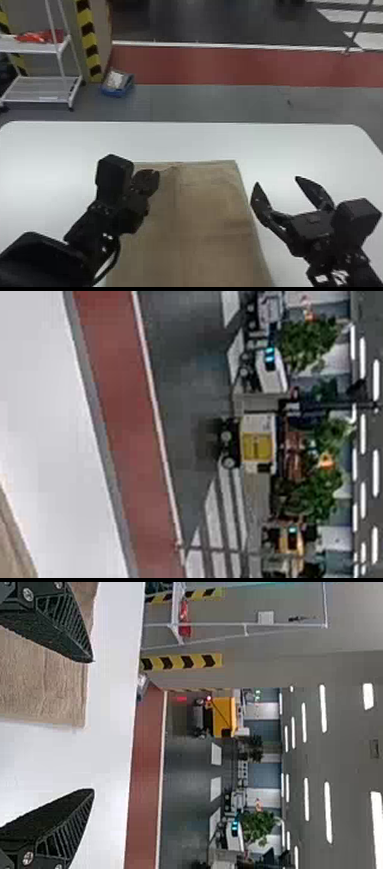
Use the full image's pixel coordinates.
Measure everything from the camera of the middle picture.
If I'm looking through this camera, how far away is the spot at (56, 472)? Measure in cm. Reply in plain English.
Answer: The camera sees the spot at (56, 472) at a depth of 41.9 centimeters.
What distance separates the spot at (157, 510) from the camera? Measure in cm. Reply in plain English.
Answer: The distance from the camera to the spot at (157, 510) is 335.5 centimeters.
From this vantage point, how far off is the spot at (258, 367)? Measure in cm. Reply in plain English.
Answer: Along the camera's viewing axis, the spot at (258, 367) is 734.0 centimeters out.
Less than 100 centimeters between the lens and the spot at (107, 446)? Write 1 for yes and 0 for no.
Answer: 0
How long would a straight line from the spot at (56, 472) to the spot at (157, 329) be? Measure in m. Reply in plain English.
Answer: The distance from the spot at (56, 472) to the spot at (157, 329) is 3.135 meters.
